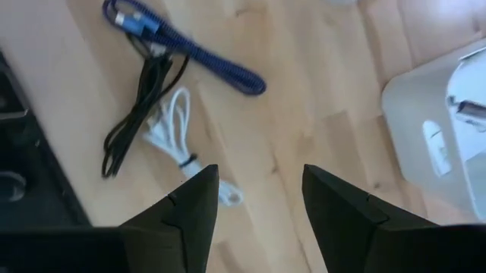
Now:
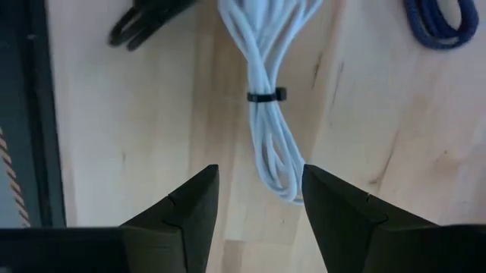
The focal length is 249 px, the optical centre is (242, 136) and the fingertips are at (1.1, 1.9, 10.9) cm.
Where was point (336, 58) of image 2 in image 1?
[214, 123]
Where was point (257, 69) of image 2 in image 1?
[174, 156]
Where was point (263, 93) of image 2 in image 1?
[184, 162]
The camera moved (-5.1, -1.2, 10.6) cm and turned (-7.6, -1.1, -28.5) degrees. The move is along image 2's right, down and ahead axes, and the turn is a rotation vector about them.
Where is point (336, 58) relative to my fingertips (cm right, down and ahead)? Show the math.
Match in image 1: (214, 123)
Lens distortion: small
With the camera's turn undone = (214, 123) rotated by (7.6, 1.1, 28.5) degrees = (236, 80)
Shift in x = 236 - 336 = -100 px
Pixels from centre = 236 - 242 = -6 px
Depth = (focal length * move right - pixels from centre * move ahead) / shift = (249 * (-5.1) - (-6) * 10.6) / (-100) = (-1269.9 - (-63.6)) / (-100) = -1206.3 / (-100) = 12.1 cm
Right of the camera = (x - centre x) * depth / focal length = (336 - 242) * 12.1 / 249 = 4.6 cm
Down from the camera = (y - centre y) * depth / focal length = (58 - 136) * 12.1 / 249 = -3.8 cm
Offset = (right, down, depth) - fingertips = (4.6, -3.8, 12.1) - (1.1, 1.9, 10.9) = (3.5, -5.7, 1.2) cm
Would the fingertips close on that exact spot? no
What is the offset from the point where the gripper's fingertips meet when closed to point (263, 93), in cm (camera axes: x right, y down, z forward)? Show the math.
Match in image 1: (184, 162)
Lens distortion: small
With the camera's turn undone = (184, 162) rotated by (7.6, 1.1, 28.5) degrees = (191, 101)
Shift in x = 191 - 263 = -72 px
Pixels from centre = 191 - 242 = -51 px
Depth = (focal length * move right - pixels from centre * move ahead) / shift = (249 * (-5.1) - (-51) * 10.6) / (-72) = (-1269.9 - (-540.6)) / (-72) = -729.3 / (-72) = 10.1 cm
Right of the camera = (x - centre x) * depth / focal length = (263 - 242) * 10.1 / 249 = 0.9 cm
Down from the camera = (y - centre y) * depth / focal length = (93 - 136) * 10.1 / 249 = -1.7 cm
Offset = (right, down, depth) - fingertips = (0.9, -1.7, 10.1) - (1.1, 1.9, 10.9) = (-0.2, -3.6, -0.8) cm
Would the fingertips close on that exact spot? no
